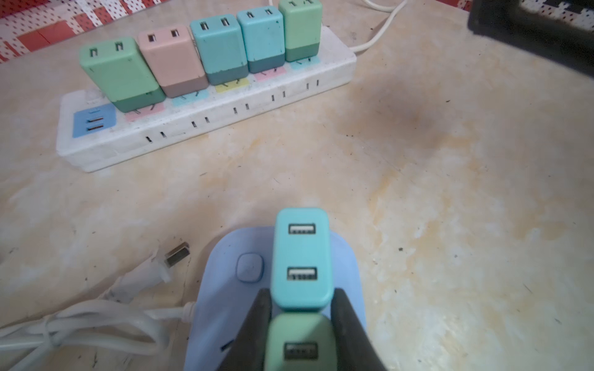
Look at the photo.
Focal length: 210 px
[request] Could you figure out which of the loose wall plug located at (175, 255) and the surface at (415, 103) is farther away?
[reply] The surface at (415, 103)
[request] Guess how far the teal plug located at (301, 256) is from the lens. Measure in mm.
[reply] 86 millimetres
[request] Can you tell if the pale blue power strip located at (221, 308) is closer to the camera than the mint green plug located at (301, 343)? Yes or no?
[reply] No
